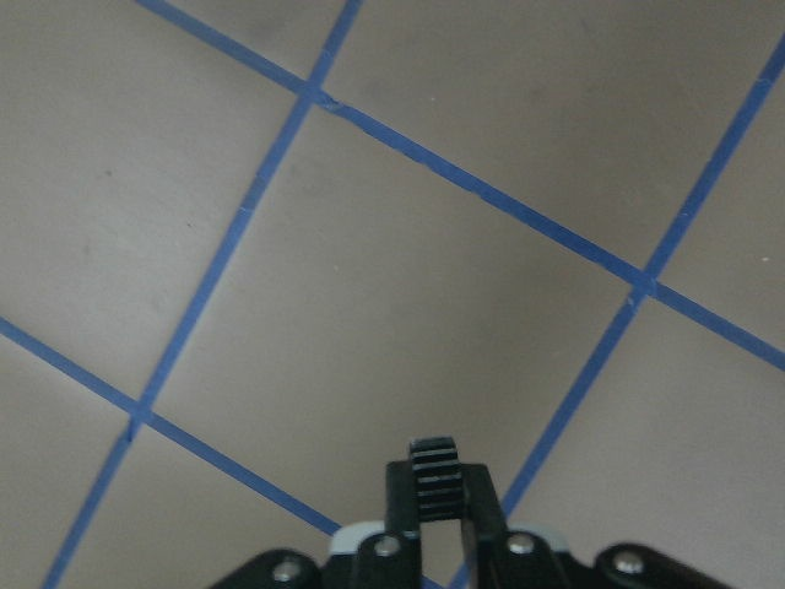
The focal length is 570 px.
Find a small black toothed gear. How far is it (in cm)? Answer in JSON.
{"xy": [432, 454], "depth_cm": 16.2}
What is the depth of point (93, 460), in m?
0.40
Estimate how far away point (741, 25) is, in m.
0.33
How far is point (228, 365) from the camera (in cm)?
38.1
